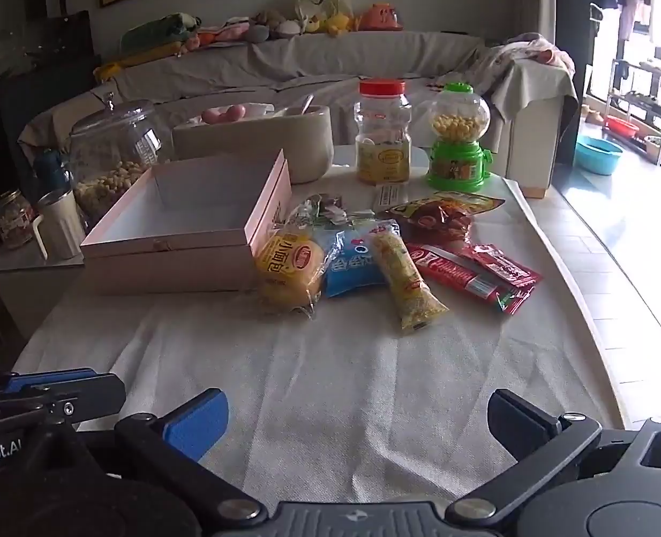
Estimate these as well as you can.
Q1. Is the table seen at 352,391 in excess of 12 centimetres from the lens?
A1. Yep.

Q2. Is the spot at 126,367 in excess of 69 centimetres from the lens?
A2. Nope.

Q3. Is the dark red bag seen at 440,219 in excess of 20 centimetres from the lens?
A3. Yep.

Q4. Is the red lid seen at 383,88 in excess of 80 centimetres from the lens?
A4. Nope.

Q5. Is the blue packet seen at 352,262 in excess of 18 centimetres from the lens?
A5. Yep.

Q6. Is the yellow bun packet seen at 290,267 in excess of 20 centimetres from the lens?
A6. Yep.

